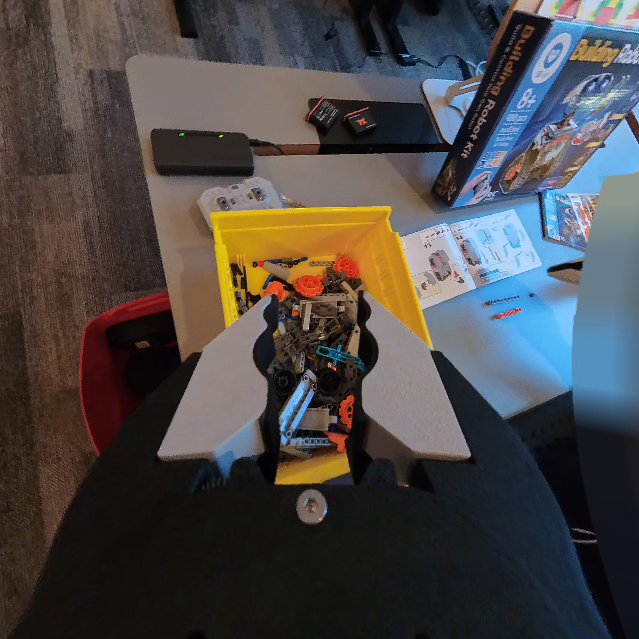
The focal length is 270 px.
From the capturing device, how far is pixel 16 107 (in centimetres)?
101.4

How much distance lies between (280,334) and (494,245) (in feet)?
1.447

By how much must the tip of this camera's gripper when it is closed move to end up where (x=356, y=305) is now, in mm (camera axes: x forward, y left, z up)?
(219, -52, 5)

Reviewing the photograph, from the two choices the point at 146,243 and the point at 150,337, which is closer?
the point at 150,337

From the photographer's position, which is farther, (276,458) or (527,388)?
(527,388)

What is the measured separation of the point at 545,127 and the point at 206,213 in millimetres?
514

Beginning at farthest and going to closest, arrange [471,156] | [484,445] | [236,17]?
1. [236,17]
2. [471,156]
3. [484,445]

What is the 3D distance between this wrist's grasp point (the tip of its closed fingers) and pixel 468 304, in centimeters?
40.1

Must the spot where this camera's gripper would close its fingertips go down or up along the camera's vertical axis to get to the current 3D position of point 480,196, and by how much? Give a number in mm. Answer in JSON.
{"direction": "up", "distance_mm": 204}

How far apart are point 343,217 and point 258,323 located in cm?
25.6

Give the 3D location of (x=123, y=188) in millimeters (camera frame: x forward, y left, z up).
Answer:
(1050, 766, 511)

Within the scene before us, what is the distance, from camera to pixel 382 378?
3.24 inches

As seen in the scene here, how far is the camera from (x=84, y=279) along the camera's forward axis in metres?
0.944

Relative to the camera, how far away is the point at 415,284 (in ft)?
1.442

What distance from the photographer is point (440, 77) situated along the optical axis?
1.725m

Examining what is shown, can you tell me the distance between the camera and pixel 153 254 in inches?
40.30

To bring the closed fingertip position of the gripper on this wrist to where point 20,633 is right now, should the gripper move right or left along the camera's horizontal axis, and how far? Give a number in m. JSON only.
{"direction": "left", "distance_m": 0.044}

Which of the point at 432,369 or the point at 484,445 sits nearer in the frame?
the point at 484,445

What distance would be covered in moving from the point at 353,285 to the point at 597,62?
431 millimetres

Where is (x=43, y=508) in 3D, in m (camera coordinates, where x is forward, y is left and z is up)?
(0.779, 0.801, -0.549)

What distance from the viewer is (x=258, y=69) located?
0.455 meters

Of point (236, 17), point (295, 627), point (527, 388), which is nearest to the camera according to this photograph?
point (295, 627)

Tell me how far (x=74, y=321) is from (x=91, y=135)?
0.756m

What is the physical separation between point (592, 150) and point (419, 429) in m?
0.735

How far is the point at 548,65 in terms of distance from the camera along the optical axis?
33.0 cm

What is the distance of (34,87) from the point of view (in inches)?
41.26

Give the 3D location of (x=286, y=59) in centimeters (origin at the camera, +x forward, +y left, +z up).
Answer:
(141.8, 17.3, 137.6)
